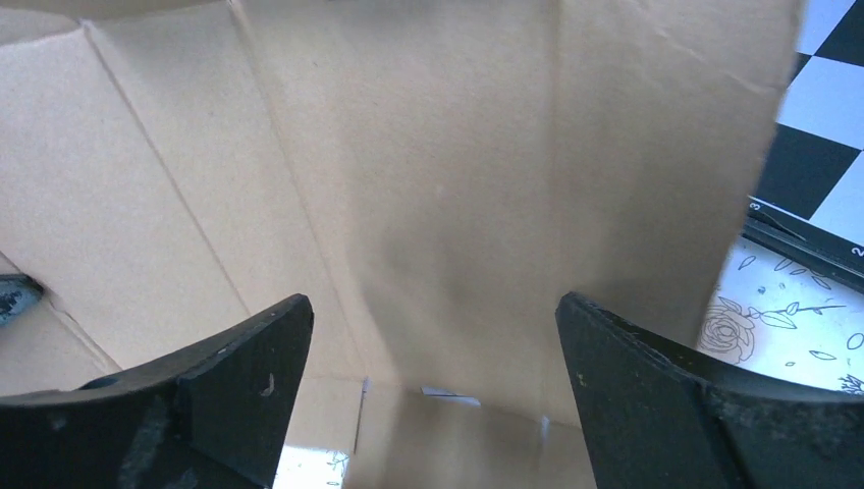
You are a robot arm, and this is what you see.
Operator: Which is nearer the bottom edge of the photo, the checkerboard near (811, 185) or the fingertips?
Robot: The fingertips.
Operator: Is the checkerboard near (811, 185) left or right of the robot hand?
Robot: Right.
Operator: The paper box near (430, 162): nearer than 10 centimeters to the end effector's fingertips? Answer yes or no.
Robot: Yes.
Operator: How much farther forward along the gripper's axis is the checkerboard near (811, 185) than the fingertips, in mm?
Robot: 48 millimeters.
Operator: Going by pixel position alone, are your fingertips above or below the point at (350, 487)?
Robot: Above.
